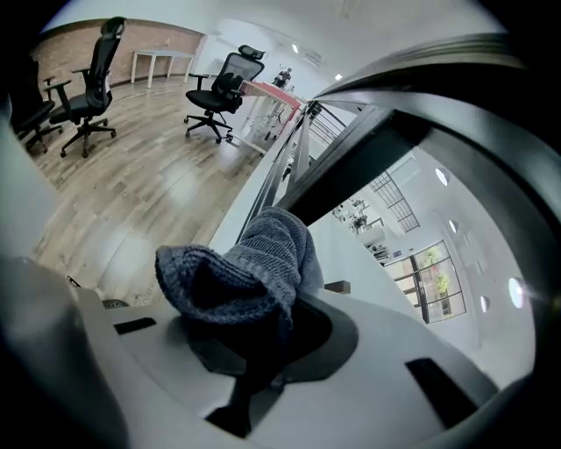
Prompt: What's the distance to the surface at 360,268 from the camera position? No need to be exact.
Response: about 1.5 m

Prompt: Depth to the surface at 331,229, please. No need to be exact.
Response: about 2.3 m

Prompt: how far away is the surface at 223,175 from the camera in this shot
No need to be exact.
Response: about 1.2 m

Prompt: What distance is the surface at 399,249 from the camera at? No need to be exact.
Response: about 5.2 m

